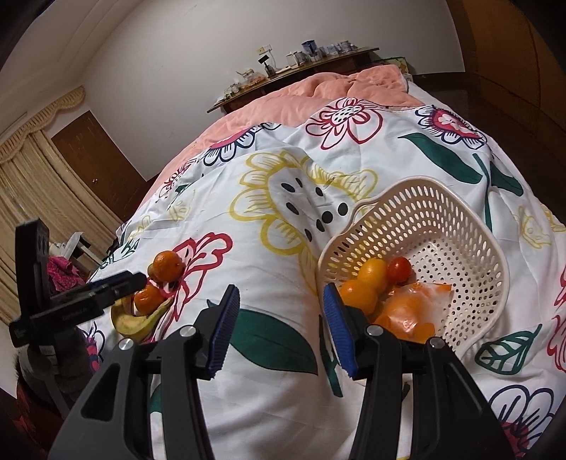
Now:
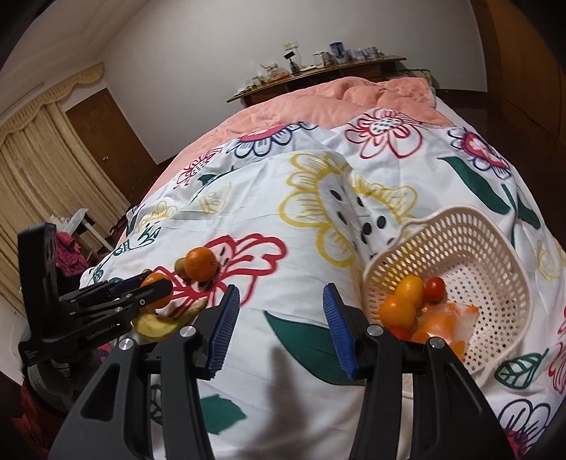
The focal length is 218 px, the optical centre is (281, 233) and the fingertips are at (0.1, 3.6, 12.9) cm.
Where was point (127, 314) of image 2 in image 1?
[99, 301]
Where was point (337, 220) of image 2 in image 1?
[285, 211]
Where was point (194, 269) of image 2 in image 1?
[161, 270]
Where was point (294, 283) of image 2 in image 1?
[236, 273]
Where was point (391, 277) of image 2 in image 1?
[351, 262]
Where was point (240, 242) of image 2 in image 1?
[198, 243]
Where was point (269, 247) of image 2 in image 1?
[218, 243]
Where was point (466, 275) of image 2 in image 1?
[435, 252]
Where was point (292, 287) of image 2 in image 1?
[233, 277]
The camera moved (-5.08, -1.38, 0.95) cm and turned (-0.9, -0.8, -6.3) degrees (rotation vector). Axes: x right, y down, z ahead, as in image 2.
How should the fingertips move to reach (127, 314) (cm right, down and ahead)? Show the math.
Same point in image 1: (99, 301)
Lens distortion: too large to triangulate
Estimated depth ≈ 12.8 cm
Right of the camera ≈ -11.9 cm
Down from the camera ≈ 6.3 cm
From the fingertips = (right, down, depth) − fingertips = (-11.9, 6.3, 12.8) − (0.1, 3.6, 12.9) = (-12.0, 2.7, -0.1) cm
Between the fingers? no
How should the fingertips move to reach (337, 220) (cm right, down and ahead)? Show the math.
Same point in image 1: (285, 211)
Lens distortion: small
With the camera's turn undone = (285, 211) rotated by (0.9, 0.8, 6.3) degrees = (291, 208)
Disparity in x = 291 − 337 = -46 px
Pixels from centre = 291 − 281 = 10 px
Depth = (focal length × move right − pixels from centre × move ahead) ÷ disparity = (218 × (-5.08) − 10 × 0.95) ÷ (-46) = (-1107.44 − 9.5) ÷ (-46) = -1116.94 ÷ (-46) = 24.3 cm
Right of the camera ≈ 6.4 cm
Down from the camera ≈ -1.4 cm
From the fingertips = (right, down, depth) − fingertips = (6.4, -1.4, 24.3) − (0.1, 3.6, 12.9) = (6.3, -5.0, 11.4) cm
Between the fingers? no
